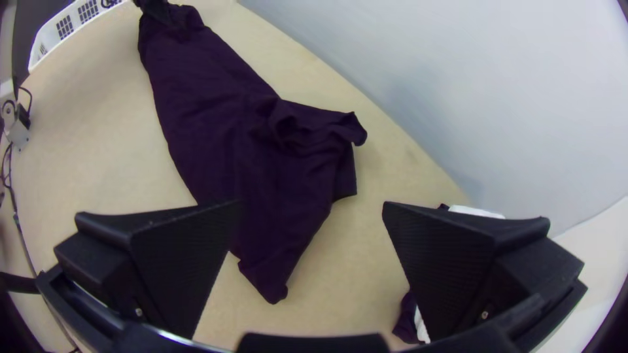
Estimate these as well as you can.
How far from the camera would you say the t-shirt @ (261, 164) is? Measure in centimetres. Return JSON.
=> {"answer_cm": 27.4}
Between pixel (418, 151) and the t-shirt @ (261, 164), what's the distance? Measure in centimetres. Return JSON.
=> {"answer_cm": 33.0}
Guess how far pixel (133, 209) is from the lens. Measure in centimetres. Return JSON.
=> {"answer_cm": 22.7}
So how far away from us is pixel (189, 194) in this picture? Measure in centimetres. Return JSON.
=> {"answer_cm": 26.8}
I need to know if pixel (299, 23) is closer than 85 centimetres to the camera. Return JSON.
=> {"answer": true}
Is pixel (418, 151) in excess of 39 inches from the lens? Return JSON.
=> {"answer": false}
